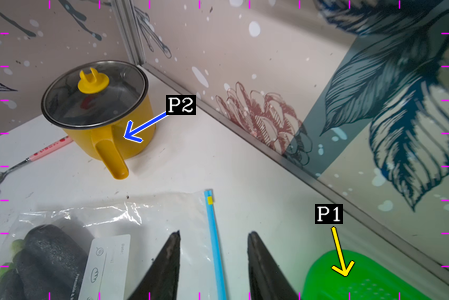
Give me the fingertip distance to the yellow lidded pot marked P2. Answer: The yellow lidded pot marked P2 lies roughly 284 mm from the fingertips.
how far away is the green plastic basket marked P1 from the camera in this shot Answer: The distance between the camera and the green plastic basket marked P1 comes out to 225 mm.
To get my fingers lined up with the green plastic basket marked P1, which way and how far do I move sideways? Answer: The left/right gap between the gripper fingers and the green plastic basket marked P1 measures 167 mm to the right.
